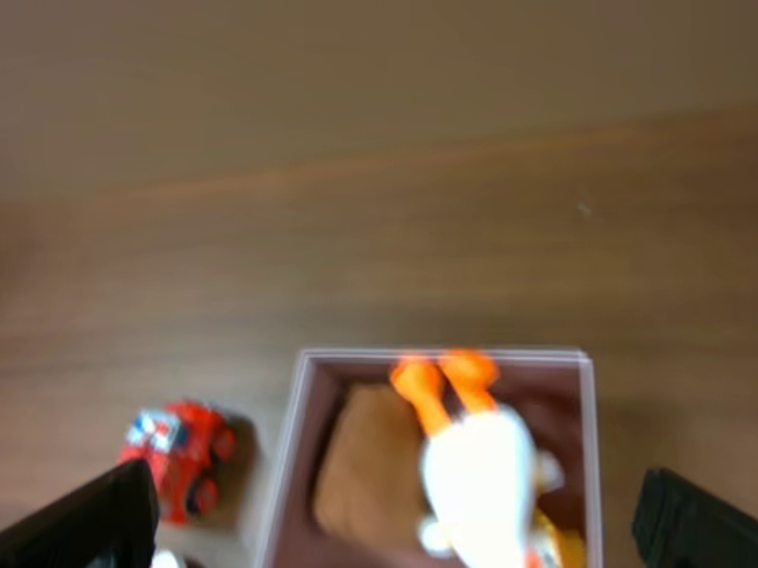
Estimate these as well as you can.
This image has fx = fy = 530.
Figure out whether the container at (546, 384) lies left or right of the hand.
right
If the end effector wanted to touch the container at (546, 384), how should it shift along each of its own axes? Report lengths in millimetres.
right 93 millimetres, then down 132 millimetres, then forward 225 millimetres
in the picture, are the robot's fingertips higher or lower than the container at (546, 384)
lower
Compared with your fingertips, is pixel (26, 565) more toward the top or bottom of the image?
bottom
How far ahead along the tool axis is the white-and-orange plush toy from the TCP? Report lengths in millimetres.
~175 millimetres
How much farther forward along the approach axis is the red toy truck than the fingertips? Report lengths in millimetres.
~250 millimetres
